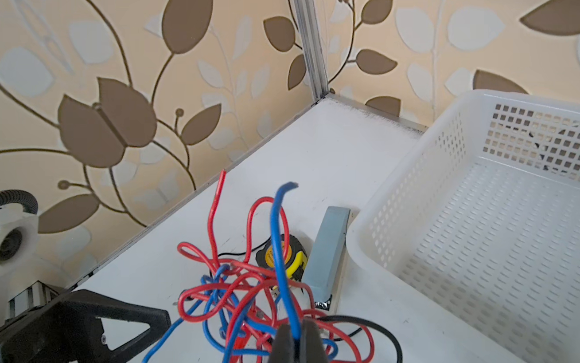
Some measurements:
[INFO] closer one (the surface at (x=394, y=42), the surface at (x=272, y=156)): surface at (x=394, y=42)
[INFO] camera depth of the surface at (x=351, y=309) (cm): 39.6
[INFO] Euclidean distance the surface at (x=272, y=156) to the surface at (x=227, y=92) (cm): 16.7
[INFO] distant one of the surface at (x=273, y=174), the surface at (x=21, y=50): surface at (x=273, y=174)
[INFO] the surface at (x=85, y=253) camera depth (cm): 60.8
